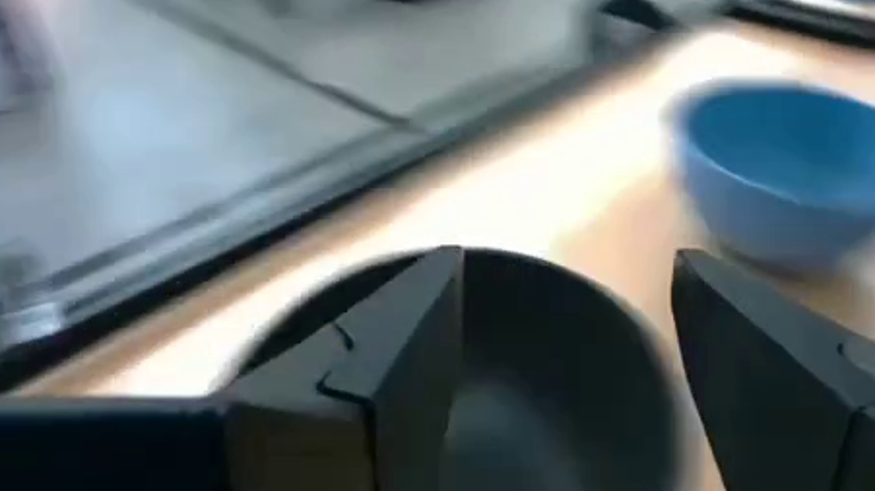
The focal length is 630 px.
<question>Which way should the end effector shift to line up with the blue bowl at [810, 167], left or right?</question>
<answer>right</answer>
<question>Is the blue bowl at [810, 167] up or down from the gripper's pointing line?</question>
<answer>down</answer>
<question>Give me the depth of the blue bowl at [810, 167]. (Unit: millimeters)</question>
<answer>411</answer>
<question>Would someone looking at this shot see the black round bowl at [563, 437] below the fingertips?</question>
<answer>yes</answer>
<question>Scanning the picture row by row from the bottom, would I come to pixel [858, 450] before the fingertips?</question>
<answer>yes</answer>
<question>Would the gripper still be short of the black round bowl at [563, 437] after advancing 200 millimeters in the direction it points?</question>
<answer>no</answer>
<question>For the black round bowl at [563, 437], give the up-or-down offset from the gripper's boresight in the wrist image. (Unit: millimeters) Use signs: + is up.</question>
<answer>-135</answer>
